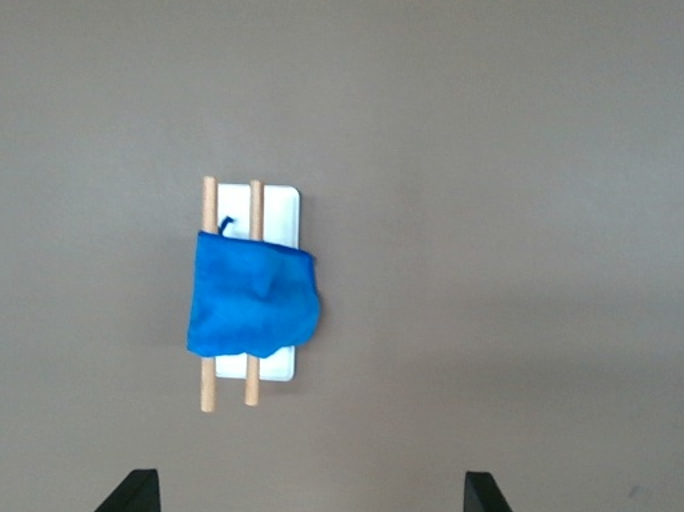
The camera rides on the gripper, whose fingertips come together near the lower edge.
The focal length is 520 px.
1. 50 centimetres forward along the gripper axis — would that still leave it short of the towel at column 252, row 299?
No.
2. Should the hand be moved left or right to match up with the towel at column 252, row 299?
I'm going with left.
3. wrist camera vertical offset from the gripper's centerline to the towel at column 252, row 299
Move 3.9 centimetres up.
